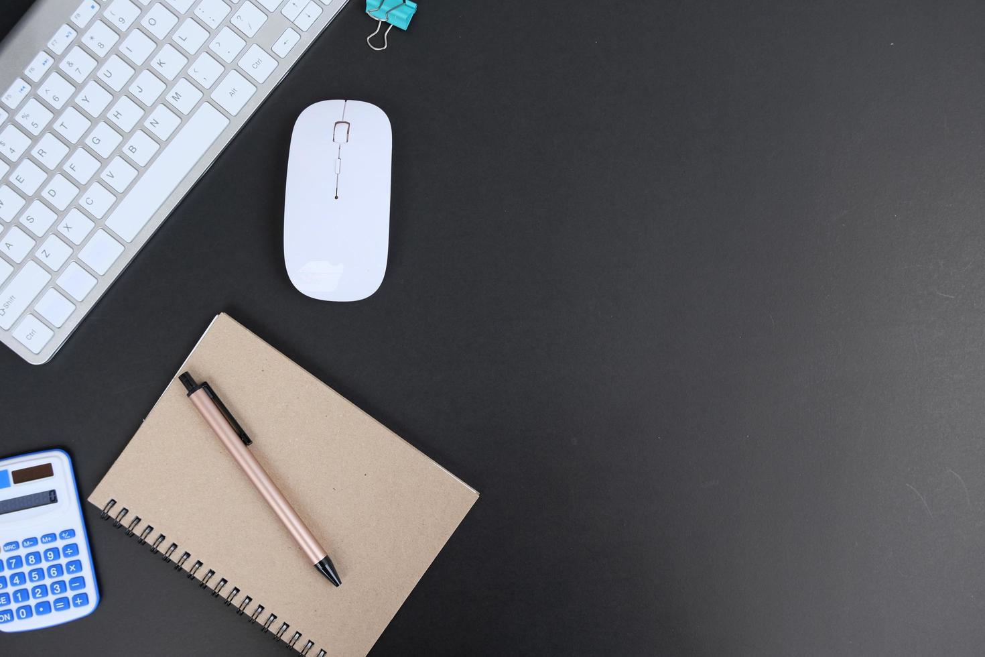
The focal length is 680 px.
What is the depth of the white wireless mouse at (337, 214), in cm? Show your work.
Edges: (342, 100), (336, 302)
Real span across the view ~ 16.9 cm
Span in the image = sqrt((342 - 336)**2 + (302 - 100)**2) = 202 px
Depth = focal length * real span / span in the image = 680 * 16.9 / 202 = 56.9 cm
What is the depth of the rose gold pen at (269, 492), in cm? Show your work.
Edges: (184, 371), (342, 584)
Real span across the view ~ 22.2 cm
Span in the image = sqrt((342 - 184)**2 + (584 - 371)**2) = 265 px
Depth = focal length * real span / span in the image = 680 * 22.2 / 265 = 57.0 cm
